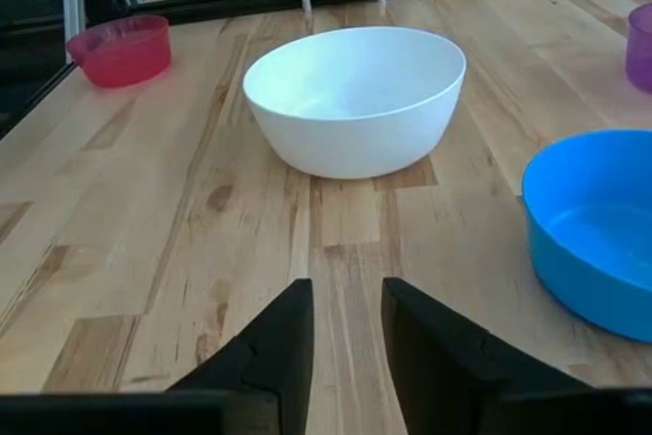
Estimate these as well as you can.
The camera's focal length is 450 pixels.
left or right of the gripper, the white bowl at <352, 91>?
right

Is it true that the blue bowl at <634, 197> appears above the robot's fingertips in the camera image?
Yes.

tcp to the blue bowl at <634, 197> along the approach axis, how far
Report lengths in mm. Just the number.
149

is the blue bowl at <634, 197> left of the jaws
No.

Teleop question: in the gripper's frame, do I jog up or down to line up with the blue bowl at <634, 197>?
down

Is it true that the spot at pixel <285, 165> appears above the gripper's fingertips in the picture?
Yes.

